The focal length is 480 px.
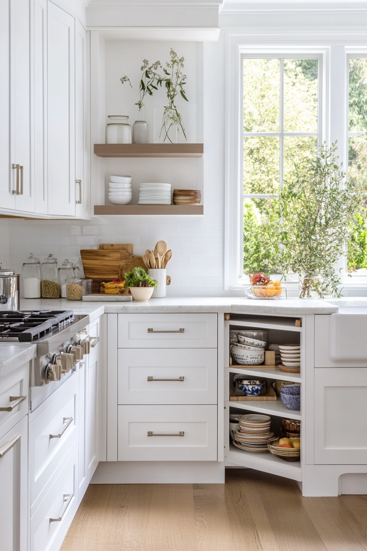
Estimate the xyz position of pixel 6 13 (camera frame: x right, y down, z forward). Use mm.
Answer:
(-707, -1047, 1931)

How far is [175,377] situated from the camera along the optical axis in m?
2.65

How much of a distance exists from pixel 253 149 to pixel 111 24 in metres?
1.21

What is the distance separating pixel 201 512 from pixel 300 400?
78 cm

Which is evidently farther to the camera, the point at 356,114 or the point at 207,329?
the point at 356,114

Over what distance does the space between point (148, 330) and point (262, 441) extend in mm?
920

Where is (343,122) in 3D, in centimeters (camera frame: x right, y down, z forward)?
(110, -105, 332)

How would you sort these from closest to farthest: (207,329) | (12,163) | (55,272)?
1. (12,163)
2. (207,329)
3. (55,272)

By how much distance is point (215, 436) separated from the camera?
2646mm

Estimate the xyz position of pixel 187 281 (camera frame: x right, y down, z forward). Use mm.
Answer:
(27, 44, 3312)

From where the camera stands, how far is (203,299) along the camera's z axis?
119 inches

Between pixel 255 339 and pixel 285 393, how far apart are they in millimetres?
345

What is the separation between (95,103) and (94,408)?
1830mm

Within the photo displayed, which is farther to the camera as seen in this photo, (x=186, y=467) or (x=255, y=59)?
(x=255, y=59)

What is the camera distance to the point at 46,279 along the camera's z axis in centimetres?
311

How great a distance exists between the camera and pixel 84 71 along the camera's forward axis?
2.95 meters

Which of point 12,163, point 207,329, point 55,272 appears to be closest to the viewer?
point 12,163

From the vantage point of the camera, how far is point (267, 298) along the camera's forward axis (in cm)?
296

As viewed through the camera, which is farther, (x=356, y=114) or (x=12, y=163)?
(x=356, y=114)

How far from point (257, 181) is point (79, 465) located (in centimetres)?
218

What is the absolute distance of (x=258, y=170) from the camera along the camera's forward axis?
3.38 meters

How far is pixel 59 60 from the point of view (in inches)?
100

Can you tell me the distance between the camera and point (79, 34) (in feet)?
9.30
